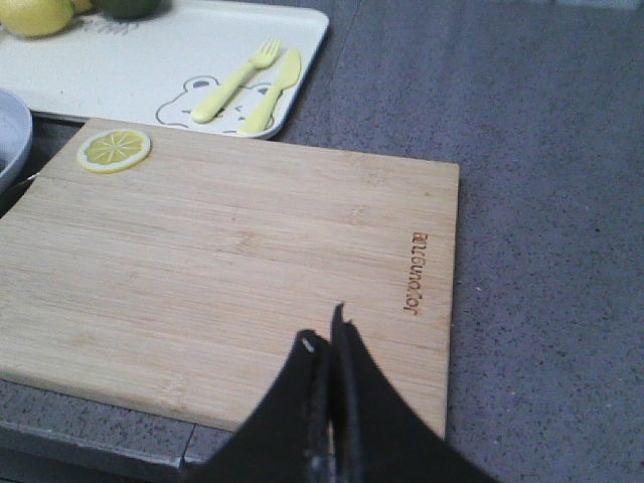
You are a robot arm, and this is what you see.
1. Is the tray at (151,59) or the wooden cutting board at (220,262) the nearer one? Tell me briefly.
The wooden cutting board.
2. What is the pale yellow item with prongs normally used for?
Picking up food to eat
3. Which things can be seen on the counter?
A wooden board, lemon slice, white tray, toy-like fork and knife, part of a bluish round item, and rounded green and yellow items
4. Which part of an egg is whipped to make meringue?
The white
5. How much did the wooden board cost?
Can't tell from the photo
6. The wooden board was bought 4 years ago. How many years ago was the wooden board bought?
4 years
